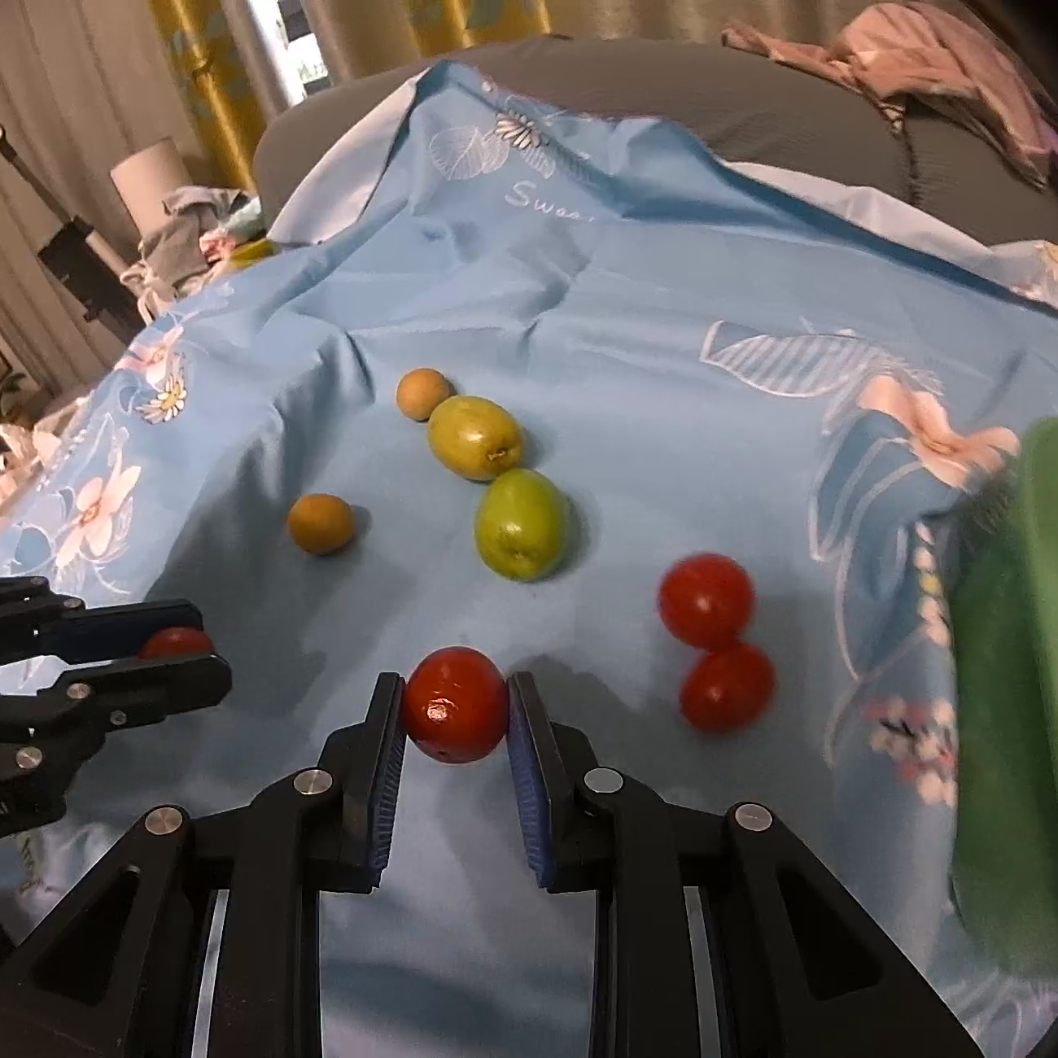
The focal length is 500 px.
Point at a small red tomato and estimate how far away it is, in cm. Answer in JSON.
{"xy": [455, 696], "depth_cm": 10.4}
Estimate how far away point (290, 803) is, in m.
0.07
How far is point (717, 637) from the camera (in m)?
0.13
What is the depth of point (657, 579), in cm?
16.6
